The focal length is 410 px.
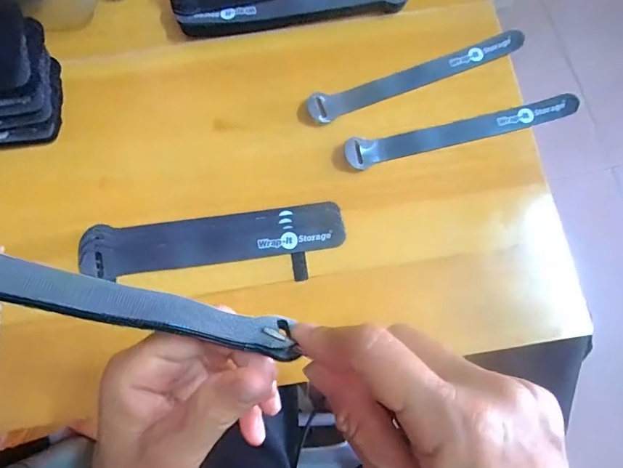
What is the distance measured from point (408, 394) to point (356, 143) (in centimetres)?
23.2

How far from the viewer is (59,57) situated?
35.5 cm

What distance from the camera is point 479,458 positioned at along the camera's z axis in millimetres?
128

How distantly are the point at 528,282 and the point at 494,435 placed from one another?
22.3 cm

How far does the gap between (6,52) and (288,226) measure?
0.775ft

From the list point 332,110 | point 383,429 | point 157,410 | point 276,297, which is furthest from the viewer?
point 332,110

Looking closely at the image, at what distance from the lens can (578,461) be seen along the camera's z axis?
1260 millimetres

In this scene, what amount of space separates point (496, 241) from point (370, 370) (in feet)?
0.75

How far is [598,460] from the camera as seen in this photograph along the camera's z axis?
47.53 inches

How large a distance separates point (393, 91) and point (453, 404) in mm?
288

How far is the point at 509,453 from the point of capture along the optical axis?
0.13 metres

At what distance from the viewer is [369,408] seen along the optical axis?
0.16 metres

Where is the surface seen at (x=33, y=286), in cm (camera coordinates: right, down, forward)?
(-10.5, 2.0, 15.6)

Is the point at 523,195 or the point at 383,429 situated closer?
the point at 383,429

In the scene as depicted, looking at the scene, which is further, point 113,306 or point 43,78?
point 43,78

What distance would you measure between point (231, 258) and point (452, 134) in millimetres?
210

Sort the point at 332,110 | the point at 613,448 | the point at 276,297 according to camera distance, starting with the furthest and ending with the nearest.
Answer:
the point at 613,448, the point at 332,110, the point at 276,297

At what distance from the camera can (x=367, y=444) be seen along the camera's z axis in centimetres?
15.8

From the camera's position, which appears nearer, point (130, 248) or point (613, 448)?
point (130, 248)

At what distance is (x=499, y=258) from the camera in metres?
0.33

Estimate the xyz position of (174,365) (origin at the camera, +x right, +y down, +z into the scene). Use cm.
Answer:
(-6.2, 5.9, 18.8)

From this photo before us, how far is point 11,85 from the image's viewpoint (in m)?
0.30

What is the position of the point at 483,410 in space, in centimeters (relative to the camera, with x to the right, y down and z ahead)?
(5.6, 5.7, 13.4)
